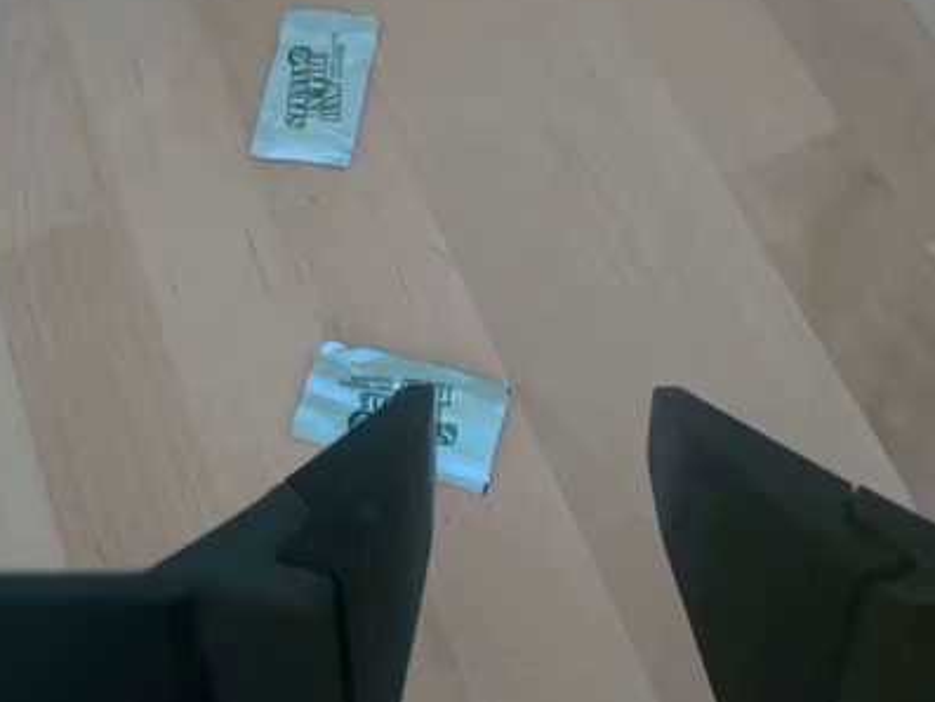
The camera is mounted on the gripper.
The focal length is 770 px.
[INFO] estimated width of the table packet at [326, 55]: 3.5 centimetres
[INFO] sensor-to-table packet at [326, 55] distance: 27.2 centimetres
